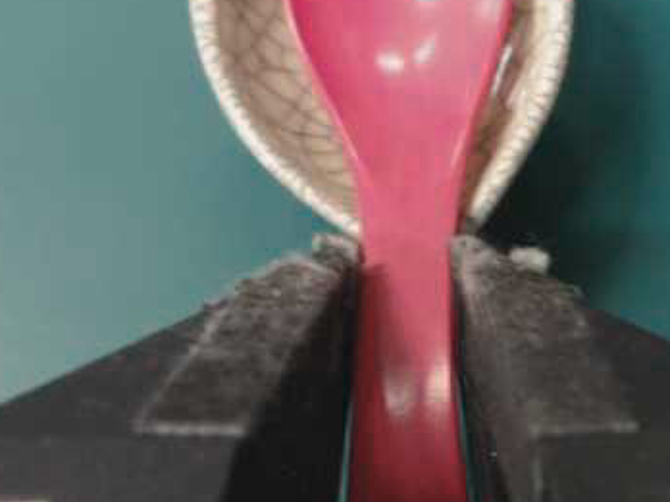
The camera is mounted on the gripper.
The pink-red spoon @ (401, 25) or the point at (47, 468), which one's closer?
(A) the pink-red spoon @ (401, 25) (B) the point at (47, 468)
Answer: (B)
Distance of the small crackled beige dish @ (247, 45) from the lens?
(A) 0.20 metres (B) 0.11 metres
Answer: (A)
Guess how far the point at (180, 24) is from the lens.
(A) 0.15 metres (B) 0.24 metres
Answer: (B)
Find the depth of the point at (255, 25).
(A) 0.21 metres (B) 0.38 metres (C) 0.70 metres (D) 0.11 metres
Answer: (A)
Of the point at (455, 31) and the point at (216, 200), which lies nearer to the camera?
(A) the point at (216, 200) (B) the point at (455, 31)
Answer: (B)
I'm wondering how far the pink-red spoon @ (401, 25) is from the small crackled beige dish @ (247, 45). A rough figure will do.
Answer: 0.03 metres.
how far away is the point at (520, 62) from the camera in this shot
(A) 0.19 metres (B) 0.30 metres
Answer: (A)
